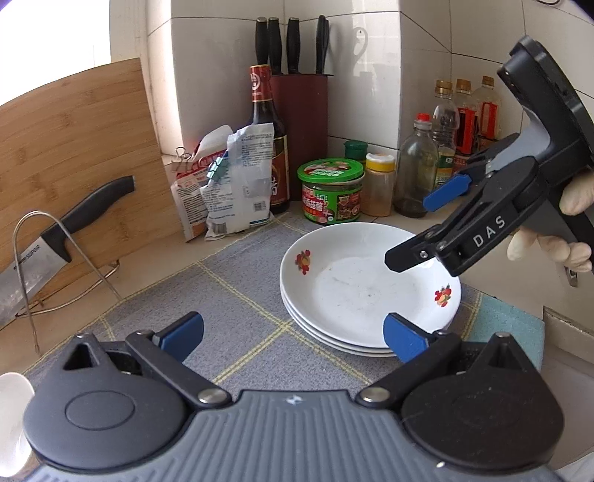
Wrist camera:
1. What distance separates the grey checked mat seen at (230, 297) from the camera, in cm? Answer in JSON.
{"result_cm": 30.2}
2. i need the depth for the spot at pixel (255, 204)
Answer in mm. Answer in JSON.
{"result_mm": 400}
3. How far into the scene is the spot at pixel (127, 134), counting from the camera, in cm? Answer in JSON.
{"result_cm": 27.2}
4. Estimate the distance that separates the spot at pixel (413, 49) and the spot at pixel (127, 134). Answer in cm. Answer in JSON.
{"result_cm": 46.6}
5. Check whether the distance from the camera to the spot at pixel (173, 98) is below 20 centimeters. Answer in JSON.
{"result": false}
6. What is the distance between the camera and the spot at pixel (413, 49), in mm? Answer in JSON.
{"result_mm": 352}
